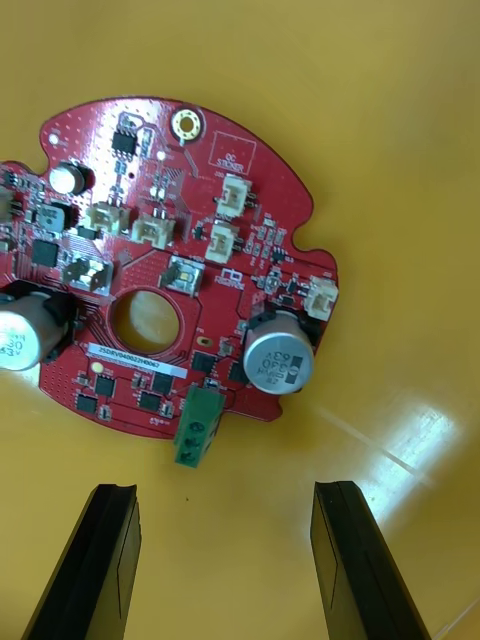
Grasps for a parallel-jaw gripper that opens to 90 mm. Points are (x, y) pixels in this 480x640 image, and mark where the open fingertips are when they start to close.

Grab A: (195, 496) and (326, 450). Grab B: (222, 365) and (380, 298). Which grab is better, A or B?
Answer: B

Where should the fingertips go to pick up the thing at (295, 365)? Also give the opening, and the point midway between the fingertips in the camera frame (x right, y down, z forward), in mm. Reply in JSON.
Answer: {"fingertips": [[262, 260], [326, 392]], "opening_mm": 40, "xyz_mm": [16, 5, 98]}

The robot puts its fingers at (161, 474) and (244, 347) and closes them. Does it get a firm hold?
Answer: No

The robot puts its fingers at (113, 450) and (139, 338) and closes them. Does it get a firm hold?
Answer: No

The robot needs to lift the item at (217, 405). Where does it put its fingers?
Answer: [[143, 391], [249, 438]]

